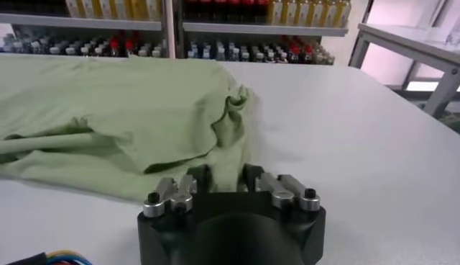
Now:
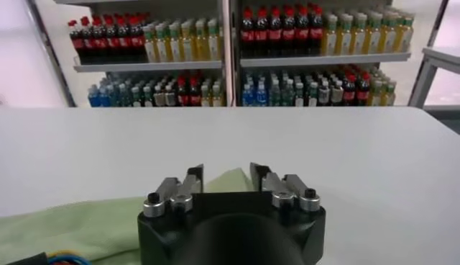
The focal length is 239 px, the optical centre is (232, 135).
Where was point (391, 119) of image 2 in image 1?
[333, 76]
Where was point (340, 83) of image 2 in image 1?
[285, 55]
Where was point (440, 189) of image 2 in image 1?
[379, 135]
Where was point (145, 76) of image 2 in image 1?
[68, 37]
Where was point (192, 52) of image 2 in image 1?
[126, 9]
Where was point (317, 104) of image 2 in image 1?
hidden
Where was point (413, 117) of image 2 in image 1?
[353, 75]
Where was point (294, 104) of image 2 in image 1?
hidden
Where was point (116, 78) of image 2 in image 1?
[27, 35]
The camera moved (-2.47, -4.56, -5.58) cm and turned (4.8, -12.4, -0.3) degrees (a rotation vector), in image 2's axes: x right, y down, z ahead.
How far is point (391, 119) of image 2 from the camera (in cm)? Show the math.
In image 1: (333, 76)
Lens distortion: small
Without the rotation = (333, 76) rotated by (-4.8, 12.4, 0.3) degrees = (399, 92)
Disparity in y = 92 - 119 = -27 px
Pixels from centre = 92 - 135 = -43 px
Depth = (focal length · move down - pixels from centre · move ahead) / disparity = (239 · (-4.56) - (-43) · (-5.58)) / (-27) = (-1089.84 - 239.94) / (-27) = -1329.78 / (-27) = 49.3 cm
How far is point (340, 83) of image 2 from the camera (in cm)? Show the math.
In image 1: (285, 55)
Lens distortion: small
Without the rotation = (285, 55) rotated by (-4.8, 12.4, 0.3) degrees = (341, 72)
Disparity in y = 72 - 83 = -11 px
Pixels from centre = 72 - 135 = -63 px
Depth = (focal length · move down - pixels from centre · move ahead) / disparity = (239 · (-4.56) - (-63) · (-5.58)) / (-11) = (-1089.84 - 351.54) / (-11) = -1441.38 / (-11) = 131.0 cm
